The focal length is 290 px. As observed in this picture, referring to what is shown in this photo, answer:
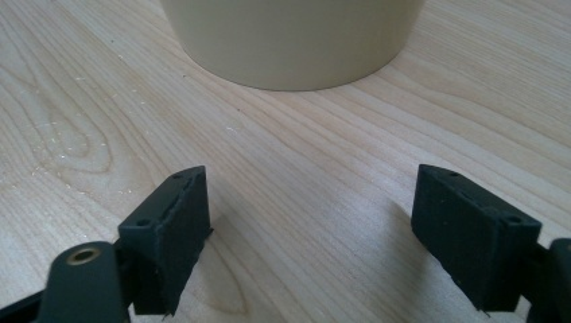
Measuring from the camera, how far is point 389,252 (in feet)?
0.328

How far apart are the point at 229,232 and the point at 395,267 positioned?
5.8 cm

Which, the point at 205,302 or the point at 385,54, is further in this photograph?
the point at 385,54

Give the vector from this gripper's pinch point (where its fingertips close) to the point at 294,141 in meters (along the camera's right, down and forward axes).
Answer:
(-0.005, -0.017, 0.010)

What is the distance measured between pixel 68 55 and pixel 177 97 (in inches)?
2.61

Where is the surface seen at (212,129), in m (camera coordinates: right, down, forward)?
(-0.031, -0.014, 0.125)

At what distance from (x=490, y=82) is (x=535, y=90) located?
20mm

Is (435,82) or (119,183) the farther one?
(435,82)

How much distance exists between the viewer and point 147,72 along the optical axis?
14.2 centimetres

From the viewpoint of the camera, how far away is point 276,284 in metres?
0.095

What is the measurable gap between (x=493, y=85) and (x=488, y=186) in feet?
0.186

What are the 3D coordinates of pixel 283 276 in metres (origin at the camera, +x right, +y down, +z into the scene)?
(0.000, 0.038, 0.096)

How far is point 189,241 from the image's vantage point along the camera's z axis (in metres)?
0.076

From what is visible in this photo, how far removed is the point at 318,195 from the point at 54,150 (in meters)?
0.109

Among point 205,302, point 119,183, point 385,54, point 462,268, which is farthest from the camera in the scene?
point 385,54

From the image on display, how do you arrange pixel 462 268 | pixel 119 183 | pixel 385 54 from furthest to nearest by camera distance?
pixel 385 54 → pixel 119 183 → pixel 462 268

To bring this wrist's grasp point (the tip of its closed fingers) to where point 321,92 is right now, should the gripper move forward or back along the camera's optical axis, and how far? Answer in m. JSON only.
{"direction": "forward", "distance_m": 0.023}

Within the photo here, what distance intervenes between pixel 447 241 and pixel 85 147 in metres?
0.135

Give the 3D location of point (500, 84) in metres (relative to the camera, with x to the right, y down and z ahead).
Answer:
(0.103, -0.037, 0.138)

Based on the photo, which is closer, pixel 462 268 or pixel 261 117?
pixel 462 268

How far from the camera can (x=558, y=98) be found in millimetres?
134

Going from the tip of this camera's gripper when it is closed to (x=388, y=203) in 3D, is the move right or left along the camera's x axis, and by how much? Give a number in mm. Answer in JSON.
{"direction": "right", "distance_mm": 30}

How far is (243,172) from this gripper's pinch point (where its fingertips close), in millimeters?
26

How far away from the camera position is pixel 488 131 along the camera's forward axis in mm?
125

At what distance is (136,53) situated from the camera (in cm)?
14.8

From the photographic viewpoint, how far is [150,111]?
0.130m

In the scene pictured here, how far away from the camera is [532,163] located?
11.7 cm
